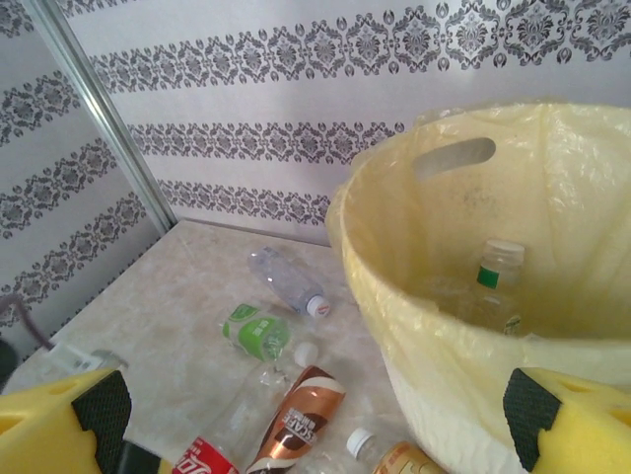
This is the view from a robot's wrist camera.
### What is the forward (approach-axis) distance from the jaw tips to the green-label bottle at [493, 281]?
28.5 cm

### what's the side-to-side gap from the fingers to the green-label bottle at [493, 281]
Right by 19.2 cm

